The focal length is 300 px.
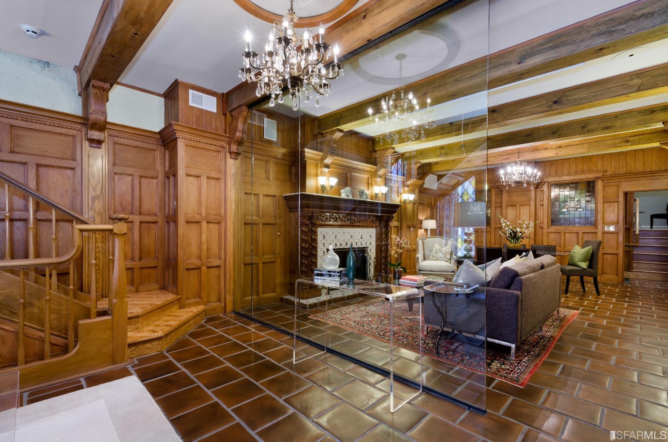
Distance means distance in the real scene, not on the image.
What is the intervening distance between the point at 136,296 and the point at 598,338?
5.42m

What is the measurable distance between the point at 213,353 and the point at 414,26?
134 inches

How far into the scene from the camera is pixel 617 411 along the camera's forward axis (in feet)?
6.61

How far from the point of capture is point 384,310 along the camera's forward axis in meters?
4.05

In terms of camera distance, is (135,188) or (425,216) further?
(135,188)

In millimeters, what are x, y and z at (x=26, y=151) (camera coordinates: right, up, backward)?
(-3296, 746, -3236)

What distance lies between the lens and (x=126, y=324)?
2.76 metres

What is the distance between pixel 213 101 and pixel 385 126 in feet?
8.04

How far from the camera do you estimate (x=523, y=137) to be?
230 inches

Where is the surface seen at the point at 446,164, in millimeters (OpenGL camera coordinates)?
(939, 474, -2508)

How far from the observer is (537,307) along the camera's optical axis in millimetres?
3277

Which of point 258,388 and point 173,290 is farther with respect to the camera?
point 173,290

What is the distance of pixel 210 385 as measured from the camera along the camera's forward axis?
7.67 ft

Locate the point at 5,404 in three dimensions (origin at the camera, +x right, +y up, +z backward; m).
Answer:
(-1.44, -0.80, -1.32)

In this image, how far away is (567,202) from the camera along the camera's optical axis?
7598mm

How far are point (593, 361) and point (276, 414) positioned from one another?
2869mm

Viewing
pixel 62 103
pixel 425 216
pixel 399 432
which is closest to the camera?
pixel 399 432

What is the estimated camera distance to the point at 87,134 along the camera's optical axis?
11.5 ft

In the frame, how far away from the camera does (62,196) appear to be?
135 inches

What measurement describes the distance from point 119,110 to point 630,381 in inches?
232

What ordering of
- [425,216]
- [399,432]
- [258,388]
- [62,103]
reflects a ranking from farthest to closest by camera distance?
[62,103]
[425,216]
[258,388]
[399,432]

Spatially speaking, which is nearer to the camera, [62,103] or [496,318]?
[496,318]

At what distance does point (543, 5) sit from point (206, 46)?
3.09 meters
